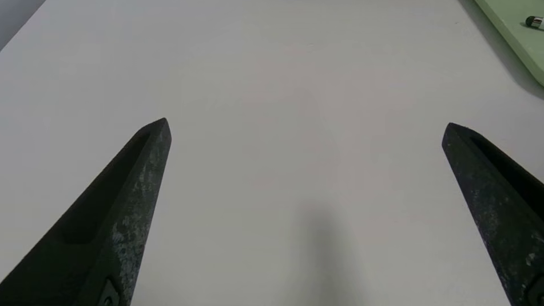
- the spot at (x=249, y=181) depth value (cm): 21.5
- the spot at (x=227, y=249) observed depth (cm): 18.7
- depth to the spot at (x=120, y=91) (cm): 27.8
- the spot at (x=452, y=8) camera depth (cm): 32.8
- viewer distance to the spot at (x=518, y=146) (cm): 21.8
